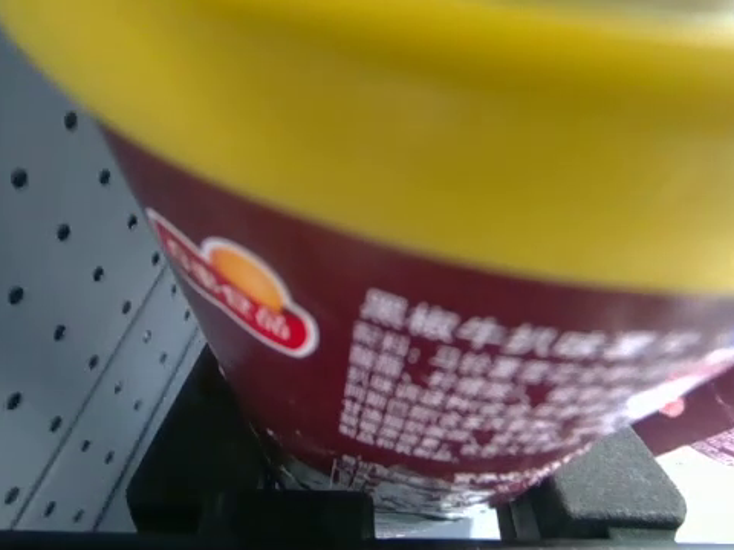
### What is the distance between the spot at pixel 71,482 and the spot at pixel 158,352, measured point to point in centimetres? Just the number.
6.3

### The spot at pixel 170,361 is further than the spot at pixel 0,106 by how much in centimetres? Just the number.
11.9

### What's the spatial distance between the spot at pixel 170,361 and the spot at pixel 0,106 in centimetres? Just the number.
14.6

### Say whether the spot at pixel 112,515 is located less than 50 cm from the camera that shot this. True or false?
true

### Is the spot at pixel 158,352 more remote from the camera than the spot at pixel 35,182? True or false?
true

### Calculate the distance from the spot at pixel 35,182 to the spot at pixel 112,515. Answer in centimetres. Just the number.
15.8

